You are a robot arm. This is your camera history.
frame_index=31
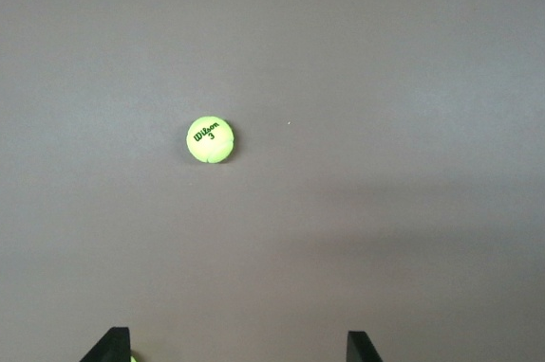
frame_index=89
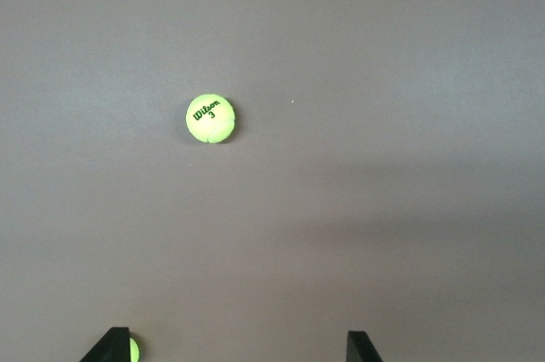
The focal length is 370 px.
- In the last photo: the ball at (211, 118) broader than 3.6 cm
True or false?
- true
